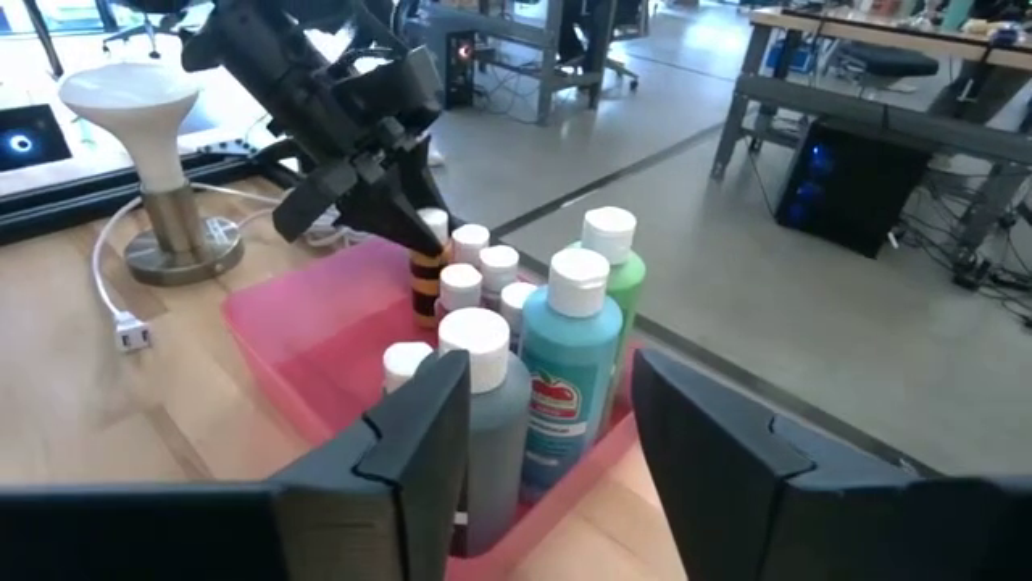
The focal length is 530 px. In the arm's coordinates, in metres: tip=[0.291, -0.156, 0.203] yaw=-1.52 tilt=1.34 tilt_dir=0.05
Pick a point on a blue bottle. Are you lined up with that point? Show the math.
Blue bottle: at (568, 380)
Spot straight below the gripper: below the picture
Error right in the picture ≈ 0.018 m
Error up in the picture ≈ 0.105 m
Picture right, in the arm's axes = (cos(yaw), sin(yaw)) = (cos(-1.52), sin(-1.52)) = (0.051, -0.999)
Picture up, in the arm's axes = (-sin(yaw), cos(yaw)) = (0.999, 0.051)
Move = error right * picture right + error up * picture up = 0.018 * (0.051, -0.999) + 0.105 * (0.999, 0.051) = (0.106, -0.013) m
Target = tip + move = (0.291, -0.156) + (0.106, -0.013) = (0.397, -0.169) m
Length of the move = sqrt(0.106^2 + (-0.013)^2) = 0.107 m
Lined up (within 0.02 m)? 0.107 >= 0.02, so no
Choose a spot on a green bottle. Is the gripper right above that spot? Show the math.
Green bottle: at (621, 265)
Spot straight below the gripper: below the picture
Error right in the picture ≈ 0.049 m
Error up in the picture ≈ 0.162 m
Picture right, in the arm's axes = (cos(yaw), sin(yaw)) = (cos(-1.52), sin(-1.52)) = (0.051, -0.999)
Picture up, in the arm's axes = (-sin(yaw), cos(yaw)) = (0.999, 0.051)
Move = error right * picture right + error up * picture up = 0.049 * (0.051, -0.999) + 0.162 * (0.999, 0.051) = (0.164, -0.041) m
Target = tip + move = (0.291, -0.156) + (0.164, -0.041) = (0.455, -0.197) m
Length of the move = sqrt(0.164^2 + (-0.041)^2) = 0.169 m
Lined up (within 0.02 m)? 0.169 >= 0.02, so no
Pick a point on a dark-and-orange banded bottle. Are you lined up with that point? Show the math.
Dark-and-orange banded bottle: at (426, 278)
Spot straight below the gripper: below the picture
Error right in the picture ≈ -0.076 m
Error up in the picture ≈ 0.270 m
Picture right, in the arm's axes = (cos(yaw), sin(yaw)) = (cos(-1.52), sin(-1.52)) = (0.051, -0.999)
Picture up, in the arm's axes = (-sin(yaw), cos(yaw)) = (0.999, 0.051)
Move = error right * picture right + error up * picture up = -0.076 * (0.051, -0.999) + 0.270 * (0.999, 0.051) = (0.266, 0.090) m
Target = tip + move = (0.291, -0.156) + (0.266, 0.090) = (0.557, -0.066) m
Length of the move = sqrt(0.266^2 + 0.090^2) = 0.281 m
Lined up (within 0.02 m)? 0.281 >= 0.02, so no
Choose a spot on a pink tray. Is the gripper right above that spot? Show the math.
Pink tray: at (299, 349)
Spot straight below the gripper: below the picture
Error right in the picture ≈ -0.173 m
Error up in the picture ≈ 0.227 m
Picture right, in the arm's axes = (cos(yaw), sin(yaw)) = (cos(-1.52), sin(-1.52)) = (0.051, -0.999)
Picture up, in the arm's axes = (-sin(yaw), cos(yaw)) = (0.999, 0.051)
Move = error right * picture right + error up * picture up = -0.173 * (0.051, -0.999) + 0.227 * (0.999, 0.051) = (0.218, 0.184) m
Target = tip + move = (0.291, -0.156) + (0.218, 0.184) = (0.509, 0.028) m
Length of the move = sqrt(0.218^2 + 0.184^2) = 0.285 m
Lined up (within 0.02 m)? 0.285 >= 0.02, so no
